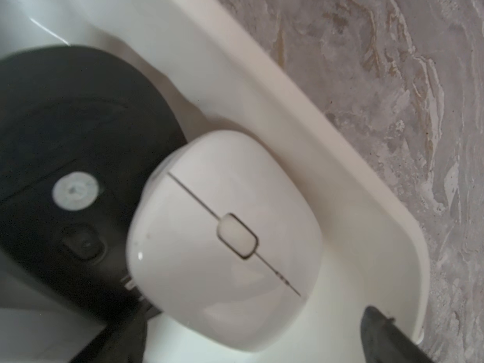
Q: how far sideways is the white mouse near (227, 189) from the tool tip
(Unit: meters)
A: left by 0.008
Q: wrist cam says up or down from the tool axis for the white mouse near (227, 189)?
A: up
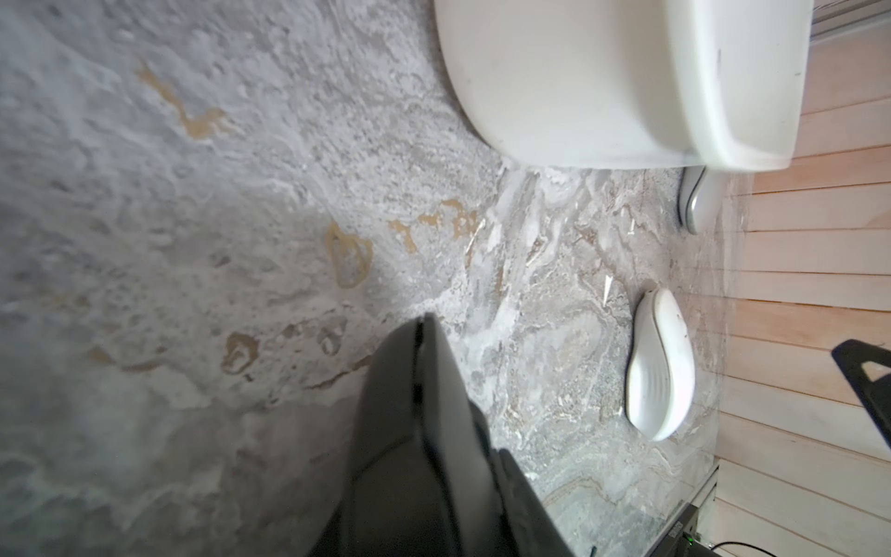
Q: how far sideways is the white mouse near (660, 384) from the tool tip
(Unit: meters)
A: right by 0.153
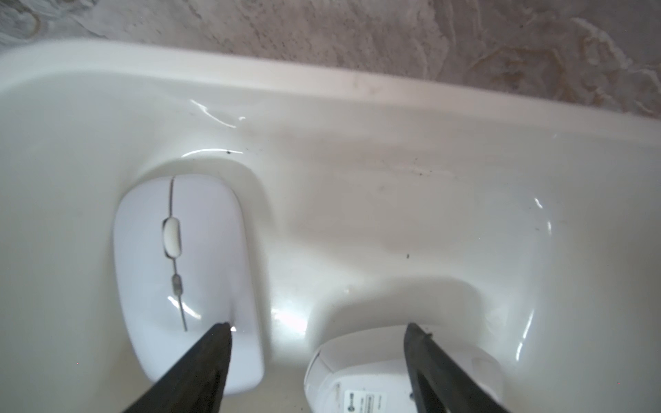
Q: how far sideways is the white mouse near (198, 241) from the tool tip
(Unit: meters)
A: left by 0.050
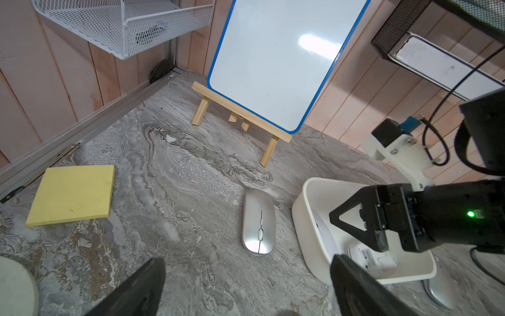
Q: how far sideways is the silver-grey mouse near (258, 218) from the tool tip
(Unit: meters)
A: right by 0.017
